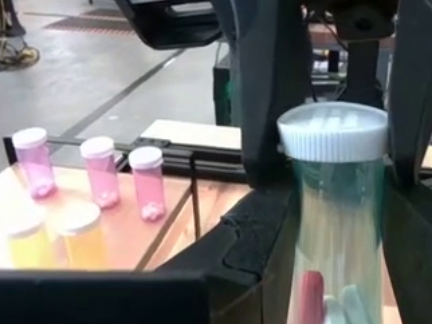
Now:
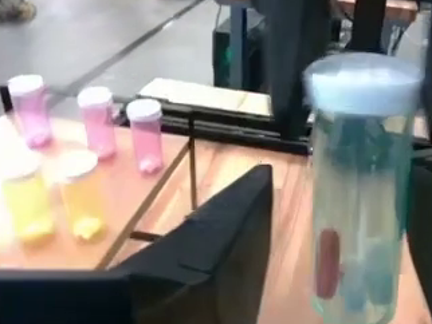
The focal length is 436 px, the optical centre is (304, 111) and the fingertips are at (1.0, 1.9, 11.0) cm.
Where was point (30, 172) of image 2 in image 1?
[34, 225]
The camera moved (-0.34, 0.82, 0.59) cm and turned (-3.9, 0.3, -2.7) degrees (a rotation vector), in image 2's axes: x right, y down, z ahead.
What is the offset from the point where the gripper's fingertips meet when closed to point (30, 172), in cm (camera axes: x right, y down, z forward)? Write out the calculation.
In image 1: (34, 225)
Lens distortion: small, but the point shifts too little to triangulate reliably
Depth by eye ~ 27.7 cm
Right of the camera ~ -17.6 cm
Down from the camera ~ 3.9 cm
Offset = (right, down, depth) - fingertips = (-17.6, 3.9, 27.7) - (1.0, 1.9, 11.0) = (-18.6, 2.0, 16.7) cm
Is that point where the fingertips would close? no
